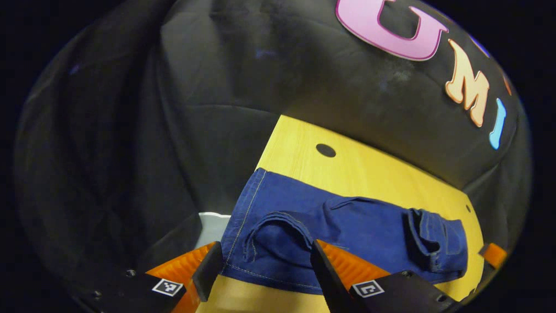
Q: How far back from the lens is the spot at pixel (x=179, y=65) (cm)? No need to be exact. Write numbers in words.
A: forty centimetres
Q: Which is further into the scene, the spot at pixel (x=372, y=268) or the spot at pixel (x=224, y=299)?
A: the spot at pixel (x=224, y=299)
Q: How much extra distance from the camera does the spot at pixel (x=410, y=231) have compared with the spot at pixel (x=179, y=262) (cm)? No need to be exact. Write numbers in words.
A: seventeen centimetres
Q: Of the spot at pixel (x=205, y=58) and the spot at pixel (x=229, y=283), which has the smaller depth?
A: the spot at pixel (x=229, y=283)
Q: Q: distance between the spot at pixel (x=410, y=231) and the spot at pixel (x=179, y=262) (cm)? No need to be exact. Write numbers in words.
A: thirty-nine centimetres
Q: Any idea how far the spot at pixel (x=224, y=299) is from the spot at pixel (x=205, y=58) (cm)? No need to be exact. Write numbers in words.
A: sixty centimetres
